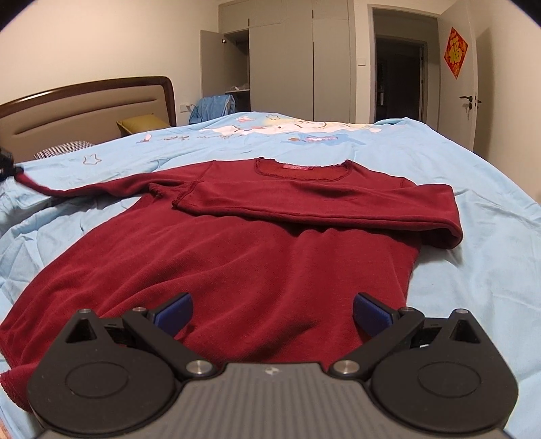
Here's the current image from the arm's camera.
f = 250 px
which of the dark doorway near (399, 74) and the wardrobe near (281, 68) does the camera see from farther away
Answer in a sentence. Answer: Of the dark doorway near (399, 74) and the wardrobe near (281, 68), the more distant from the viewpoint is the dark doorway.
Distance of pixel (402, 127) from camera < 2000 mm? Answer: Yes.
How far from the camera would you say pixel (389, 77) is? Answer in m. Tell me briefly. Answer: The distance from the camera to pixel (389, 77) is 3.347 m.
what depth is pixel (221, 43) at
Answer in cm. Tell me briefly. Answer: Looking through the camera, pixel (221, 43) is about 268.8 cm away.
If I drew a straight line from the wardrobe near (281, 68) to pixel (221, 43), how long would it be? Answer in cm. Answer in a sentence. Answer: The actual distance between the wardrobe near (281, 68) and pixel (221, 43) is close to 100.5 cm.
